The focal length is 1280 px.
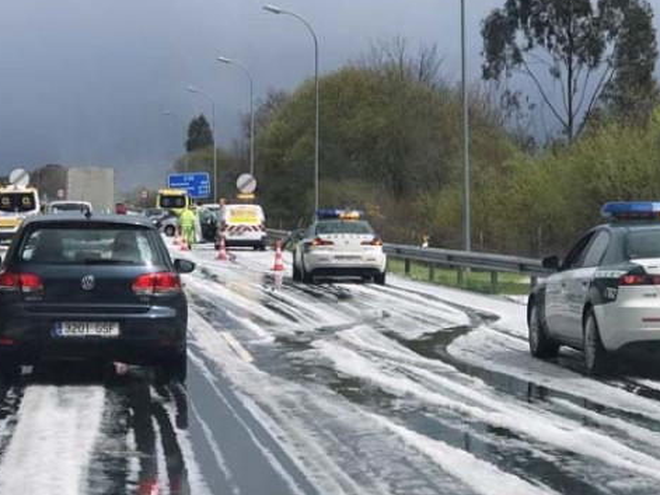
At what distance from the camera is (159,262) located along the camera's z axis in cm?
1201

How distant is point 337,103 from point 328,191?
22.8 feet

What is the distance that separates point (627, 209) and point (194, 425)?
20.5ft

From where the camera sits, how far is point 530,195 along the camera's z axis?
140 ft

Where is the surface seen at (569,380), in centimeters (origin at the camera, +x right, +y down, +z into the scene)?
(229, 127, 1231)

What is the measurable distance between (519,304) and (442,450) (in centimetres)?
1453

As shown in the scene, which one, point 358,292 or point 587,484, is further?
point 358,292

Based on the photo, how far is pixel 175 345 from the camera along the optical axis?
11.8 metres

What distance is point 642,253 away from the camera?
1256 centimetres

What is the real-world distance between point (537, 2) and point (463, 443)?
57.9 metres

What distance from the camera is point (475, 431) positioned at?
30.2ft

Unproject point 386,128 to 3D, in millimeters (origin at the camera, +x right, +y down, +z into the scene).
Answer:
(3044, -6480, 69675)

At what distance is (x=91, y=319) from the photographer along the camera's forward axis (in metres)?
11.5

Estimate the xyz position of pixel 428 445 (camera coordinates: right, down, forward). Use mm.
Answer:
(656, 1323, 8604)

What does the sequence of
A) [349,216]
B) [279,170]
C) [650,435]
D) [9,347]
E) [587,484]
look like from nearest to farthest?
1. [587,484]
2. [650,435]
3. [9,347]
4. [349,216]
5. [279,170]

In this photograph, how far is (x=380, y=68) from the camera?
7232 cm

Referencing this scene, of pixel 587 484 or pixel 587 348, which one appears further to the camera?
pixel 587 348

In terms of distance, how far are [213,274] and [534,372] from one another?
19799 millimetres

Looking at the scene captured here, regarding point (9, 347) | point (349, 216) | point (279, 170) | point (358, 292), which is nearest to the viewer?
point (9, 347)

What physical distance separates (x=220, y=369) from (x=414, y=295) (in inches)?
486

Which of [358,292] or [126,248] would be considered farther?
[358,292]

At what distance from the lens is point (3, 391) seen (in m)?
11.3

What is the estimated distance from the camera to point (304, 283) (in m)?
28.9
